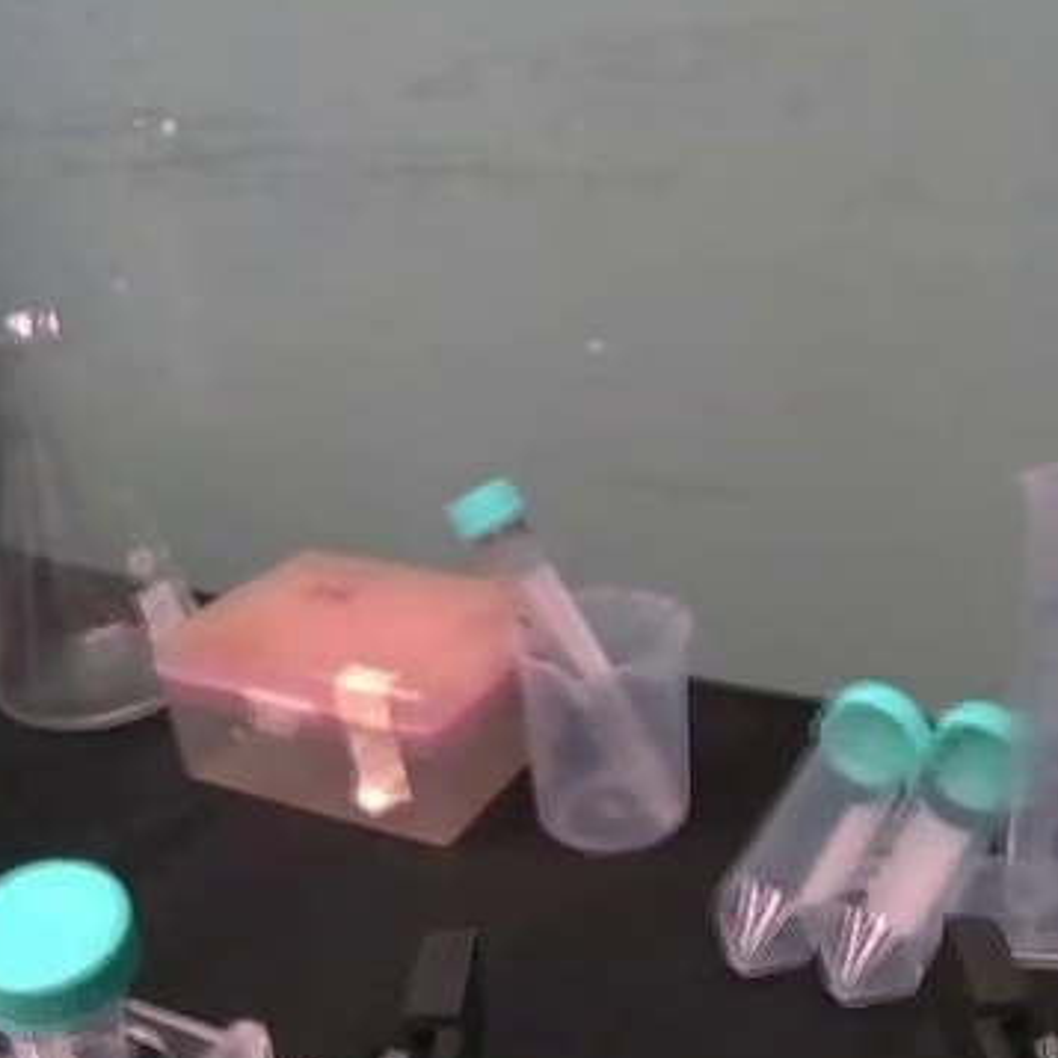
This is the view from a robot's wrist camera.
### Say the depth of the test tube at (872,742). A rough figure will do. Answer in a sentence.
It's 15 inches away.

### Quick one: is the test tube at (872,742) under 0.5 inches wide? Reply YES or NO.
NO

